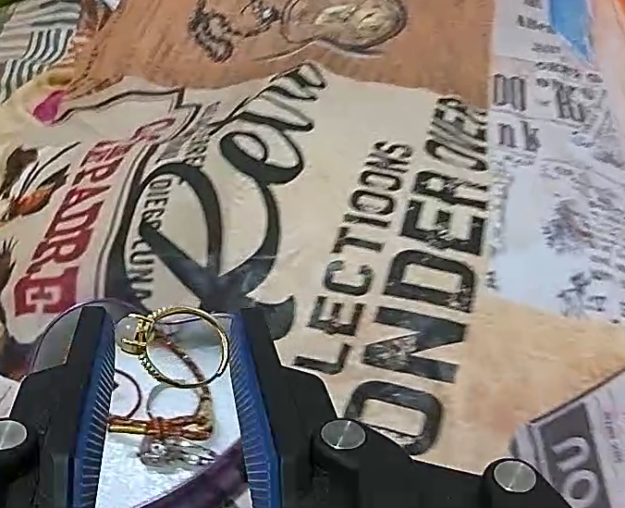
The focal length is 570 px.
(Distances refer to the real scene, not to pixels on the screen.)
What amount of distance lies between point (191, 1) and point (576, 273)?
0.479 m

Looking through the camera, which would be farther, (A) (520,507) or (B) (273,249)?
(B) (273,249)

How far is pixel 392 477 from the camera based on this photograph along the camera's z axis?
7.7cm

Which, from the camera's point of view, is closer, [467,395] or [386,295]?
[467,395]

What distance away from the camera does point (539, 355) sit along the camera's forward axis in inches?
9.18

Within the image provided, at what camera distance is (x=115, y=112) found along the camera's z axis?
48.0cm

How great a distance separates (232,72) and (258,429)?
0.467m

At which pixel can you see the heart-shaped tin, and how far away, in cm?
(182,491), 18.5 cm

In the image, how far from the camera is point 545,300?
0.250m

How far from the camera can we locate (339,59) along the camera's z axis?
0.485 m

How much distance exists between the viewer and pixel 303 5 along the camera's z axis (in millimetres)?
568

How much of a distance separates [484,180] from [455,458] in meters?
0.156

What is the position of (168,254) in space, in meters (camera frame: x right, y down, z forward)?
(-0.071, 0.001, 0.278)

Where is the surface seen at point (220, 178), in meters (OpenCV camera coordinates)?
(-0.050, -0.041, 0.308)

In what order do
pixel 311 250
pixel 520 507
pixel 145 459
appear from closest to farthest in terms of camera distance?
1. pixel 520 507
2. pixel 145 459
3. pixel 311 250

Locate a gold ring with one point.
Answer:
(182,348)

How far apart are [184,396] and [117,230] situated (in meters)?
0.115

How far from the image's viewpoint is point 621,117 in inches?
16.96

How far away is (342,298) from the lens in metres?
0.260
